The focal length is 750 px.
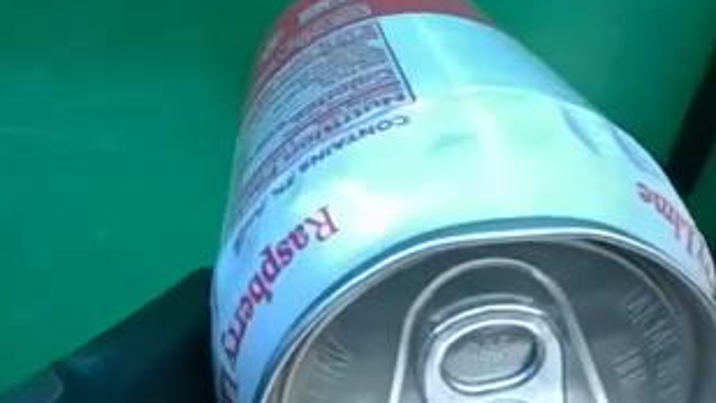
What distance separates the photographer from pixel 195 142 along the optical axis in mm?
191

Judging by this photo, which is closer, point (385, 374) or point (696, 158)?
point (385, 374)

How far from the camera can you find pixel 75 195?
19.6 centimetres

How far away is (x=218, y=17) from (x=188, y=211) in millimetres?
53

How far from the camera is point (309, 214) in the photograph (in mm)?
83

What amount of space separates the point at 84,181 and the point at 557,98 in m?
0.139

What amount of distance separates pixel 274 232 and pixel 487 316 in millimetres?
26

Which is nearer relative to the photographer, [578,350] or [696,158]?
[578,350]

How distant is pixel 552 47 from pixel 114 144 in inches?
4.42

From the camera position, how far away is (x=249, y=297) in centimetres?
8.3

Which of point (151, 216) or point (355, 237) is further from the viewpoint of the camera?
point (151, 216)

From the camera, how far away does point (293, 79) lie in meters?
0.112

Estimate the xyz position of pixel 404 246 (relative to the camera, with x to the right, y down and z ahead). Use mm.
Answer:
(5, 4, 76)

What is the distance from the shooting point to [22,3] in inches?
6.87

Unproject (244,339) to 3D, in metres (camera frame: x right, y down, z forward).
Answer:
(-0.012, 0.015, 0.082)

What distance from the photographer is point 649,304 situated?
0.279 feet

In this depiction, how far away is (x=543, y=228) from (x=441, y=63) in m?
0.033

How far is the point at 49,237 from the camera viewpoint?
0.658ft

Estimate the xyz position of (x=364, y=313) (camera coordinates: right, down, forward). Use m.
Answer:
(0.001, 0.012, 0.083)

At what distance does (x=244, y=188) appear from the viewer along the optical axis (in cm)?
9.9
